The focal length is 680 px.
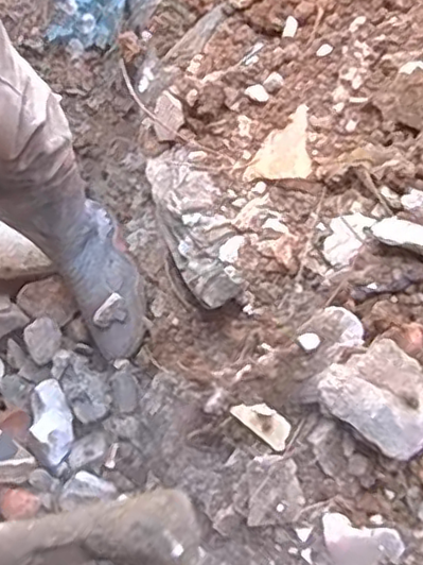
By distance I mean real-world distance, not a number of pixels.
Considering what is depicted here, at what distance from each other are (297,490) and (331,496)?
0.036 meters

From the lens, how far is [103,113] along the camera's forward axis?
1088 millimetres

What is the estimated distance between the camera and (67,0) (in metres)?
1.023

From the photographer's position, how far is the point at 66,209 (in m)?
0.901

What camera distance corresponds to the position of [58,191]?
2.814ft

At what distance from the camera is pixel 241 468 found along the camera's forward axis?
2.529ft

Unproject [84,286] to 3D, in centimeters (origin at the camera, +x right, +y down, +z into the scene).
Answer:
(-19.0, 0.6, 101.1)

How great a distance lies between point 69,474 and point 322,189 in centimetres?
53.3

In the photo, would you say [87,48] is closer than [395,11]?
No

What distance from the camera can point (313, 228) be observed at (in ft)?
2.655

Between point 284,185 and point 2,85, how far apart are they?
0.359 meters

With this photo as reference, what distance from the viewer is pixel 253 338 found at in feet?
2.683

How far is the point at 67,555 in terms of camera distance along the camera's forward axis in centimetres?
52.7

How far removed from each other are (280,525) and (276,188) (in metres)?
0.393

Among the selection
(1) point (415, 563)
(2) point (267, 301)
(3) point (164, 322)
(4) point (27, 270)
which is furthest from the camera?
(4) point (27, 270)

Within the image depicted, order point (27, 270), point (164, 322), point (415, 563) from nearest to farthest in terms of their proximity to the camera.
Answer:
point (415, 563) < point (164, 322) < point (27, 270)

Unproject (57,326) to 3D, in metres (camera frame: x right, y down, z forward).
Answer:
(-0.246, 0.070, 1.079)

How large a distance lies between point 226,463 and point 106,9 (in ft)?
2.220

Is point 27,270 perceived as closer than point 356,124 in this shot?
No

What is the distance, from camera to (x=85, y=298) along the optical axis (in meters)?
1.018

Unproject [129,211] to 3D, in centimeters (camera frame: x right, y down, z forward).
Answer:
(-13.2, -11.4, 109.8)

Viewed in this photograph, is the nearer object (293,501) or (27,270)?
(293,501)

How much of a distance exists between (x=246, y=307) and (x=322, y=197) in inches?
6.28
